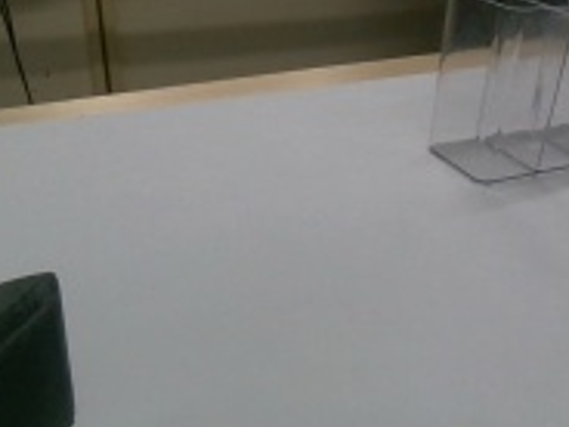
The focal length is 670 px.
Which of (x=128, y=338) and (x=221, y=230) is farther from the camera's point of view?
(x=221, y=230)

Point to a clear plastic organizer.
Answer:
[548,75]

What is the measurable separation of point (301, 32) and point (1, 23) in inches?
28.03

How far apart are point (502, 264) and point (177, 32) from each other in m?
1.41

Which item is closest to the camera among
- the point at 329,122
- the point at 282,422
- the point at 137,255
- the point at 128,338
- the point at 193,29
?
the point at 282,422

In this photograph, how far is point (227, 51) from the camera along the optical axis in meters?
1.68

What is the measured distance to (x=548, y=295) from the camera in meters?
0.29

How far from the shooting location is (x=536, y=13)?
0.34 metres

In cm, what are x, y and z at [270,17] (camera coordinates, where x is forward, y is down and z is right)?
(169.2, -48.3, -3.2)

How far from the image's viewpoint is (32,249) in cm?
31.7

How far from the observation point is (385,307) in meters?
0.28

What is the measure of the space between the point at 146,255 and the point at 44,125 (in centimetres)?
17.5

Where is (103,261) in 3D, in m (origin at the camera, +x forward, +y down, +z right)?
(0.310, 0.022, -0.082)

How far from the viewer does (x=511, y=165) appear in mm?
387

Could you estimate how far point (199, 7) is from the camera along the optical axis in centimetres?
159.9

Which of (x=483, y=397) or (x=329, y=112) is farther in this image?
(x=329, y=112)

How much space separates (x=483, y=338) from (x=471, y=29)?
7.32 inches

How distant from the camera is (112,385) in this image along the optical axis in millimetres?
240
